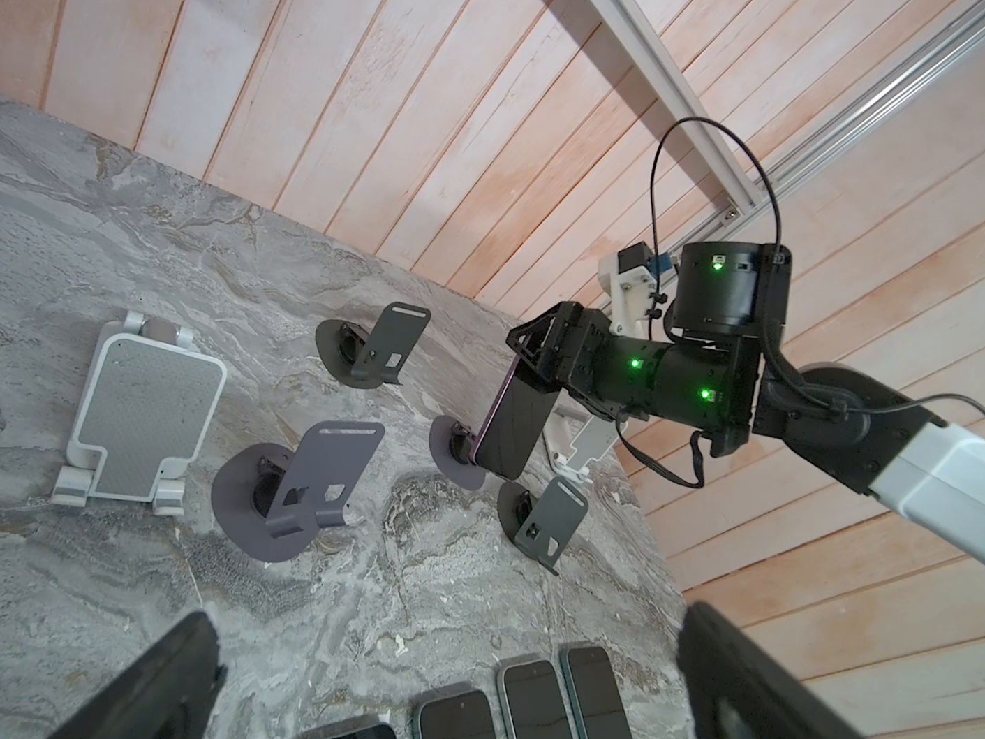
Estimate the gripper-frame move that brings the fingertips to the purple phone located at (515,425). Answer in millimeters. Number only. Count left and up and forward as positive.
-74, -177, 338

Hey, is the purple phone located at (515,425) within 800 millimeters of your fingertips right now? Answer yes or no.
Yes

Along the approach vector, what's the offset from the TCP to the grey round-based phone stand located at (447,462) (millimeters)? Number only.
348

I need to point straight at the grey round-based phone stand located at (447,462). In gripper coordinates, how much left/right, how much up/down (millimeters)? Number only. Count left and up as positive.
-6, -227

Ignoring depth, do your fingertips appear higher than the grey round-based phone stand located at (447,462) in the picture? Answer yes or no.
No

